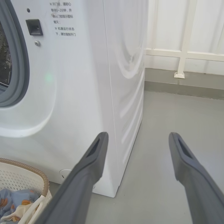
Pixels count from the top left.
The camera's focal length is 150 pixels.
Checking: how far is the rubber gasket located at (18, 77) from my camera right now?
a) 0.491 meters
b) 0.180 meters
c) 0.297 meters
c
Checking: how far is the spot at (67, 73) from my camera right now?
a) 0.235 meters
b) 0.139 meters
a
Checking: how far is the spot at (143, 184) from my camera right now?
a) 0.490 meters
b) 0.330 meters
a
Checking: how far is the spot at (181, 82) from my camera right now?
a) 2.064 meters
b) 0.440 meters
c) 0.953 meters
c
